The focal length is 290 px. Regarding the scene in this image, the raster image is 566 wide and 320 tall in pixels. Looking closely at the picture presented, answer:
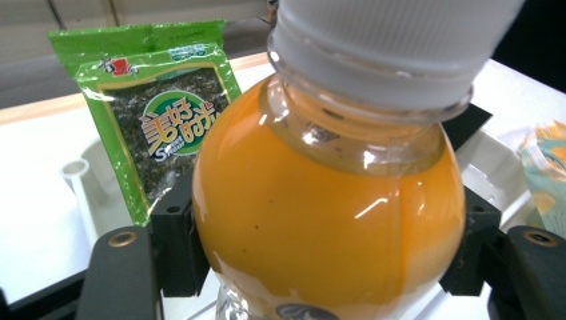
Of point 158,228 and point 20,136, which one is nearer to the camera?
point 158,228

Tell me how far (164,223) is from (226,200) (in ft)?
0.067

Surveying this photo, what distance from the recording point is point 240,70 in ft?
1.223

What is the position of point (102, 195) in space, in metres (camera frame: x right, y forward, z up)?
(-0.131, 0.208, -0.025)

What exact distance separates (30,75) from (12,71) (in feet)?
0.161

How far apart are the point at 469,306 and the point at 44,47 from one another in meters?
1.395

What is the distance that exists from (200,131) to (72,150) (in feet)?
0.392

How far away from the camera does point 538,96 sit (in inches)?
16.70

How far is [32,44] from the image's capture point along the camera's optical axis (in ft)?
3.330

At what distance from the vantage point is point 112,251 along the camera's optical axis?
0.204 ft

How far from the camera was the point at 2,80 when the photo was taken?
106.7 centimetres

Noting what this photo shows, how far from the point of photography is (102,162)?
20.8cm

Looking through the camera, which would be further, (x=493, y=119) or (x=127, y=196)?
(x=493, y=119)

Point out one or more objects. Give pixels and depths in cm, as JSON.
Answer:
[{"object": "juice bottle", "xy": [321, 220], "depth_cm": 5.7}]

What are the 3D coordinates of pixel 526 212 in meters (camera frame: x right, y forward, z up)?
(0.184, 0.218, -0.040)

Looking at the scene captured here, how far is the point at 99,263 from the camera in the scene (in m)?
0.059

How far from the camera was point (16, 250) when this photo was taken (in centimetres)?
18.1

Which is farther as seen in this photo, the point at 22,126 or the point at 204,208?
the point at 22,126
